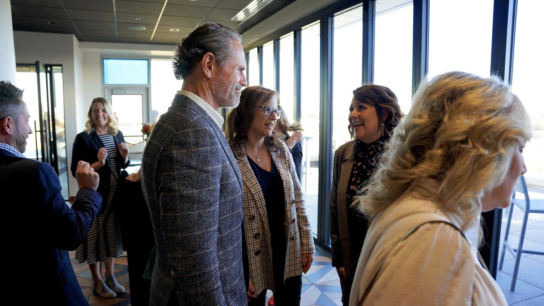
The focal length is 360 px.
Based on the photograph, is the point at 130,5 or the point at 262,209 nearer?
the point at 262,209

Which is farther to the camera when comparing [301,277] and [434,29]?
[434,29]

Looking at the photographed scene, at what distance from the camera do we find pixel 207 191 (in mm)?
1052

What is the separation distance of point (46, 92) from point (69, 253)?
367 centimetres

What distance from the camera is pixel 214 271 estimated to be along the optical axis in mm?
1066

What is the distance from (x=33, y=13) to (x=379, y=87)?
5657 mm

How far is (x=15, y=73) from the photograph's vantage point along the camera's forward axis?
295 cm

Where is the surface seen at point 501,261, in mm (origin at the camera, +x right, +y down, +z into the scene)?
(1469, 697, 2305)

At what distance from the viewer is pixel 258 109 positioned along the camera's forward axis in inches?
80.7

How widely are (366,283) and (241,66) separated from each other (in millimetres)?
850

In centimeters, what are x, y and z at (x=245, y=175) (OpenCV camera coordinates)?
(-14, 12, 187)

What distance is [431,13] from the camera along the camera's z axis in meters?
2.79

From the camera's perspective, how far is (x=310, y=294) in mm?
3254

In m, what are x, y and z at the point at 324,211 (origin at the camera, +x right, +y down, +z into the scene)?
(0.63, 0.71, 4.34)

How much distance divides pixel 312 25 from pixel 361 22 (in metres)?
0.91

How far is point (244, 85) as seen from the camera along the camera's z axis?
1368 mm

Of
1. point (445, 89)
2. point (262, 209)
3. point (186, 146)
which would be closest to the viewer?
point (445, 89)

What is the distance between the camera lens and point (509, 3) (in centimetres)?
212

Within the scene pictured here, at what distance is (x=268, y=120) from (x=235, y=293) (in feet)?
3.49

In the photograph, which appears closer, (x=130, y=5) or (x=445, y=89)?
(x=445, y=89)

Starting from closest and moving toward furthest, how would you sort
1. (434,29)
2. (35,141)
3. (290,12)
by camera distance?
(434,29), (290,12), (35,141)

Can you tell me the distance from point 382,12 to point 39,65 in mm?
6137

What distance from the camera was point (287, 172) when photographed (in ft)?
6.70
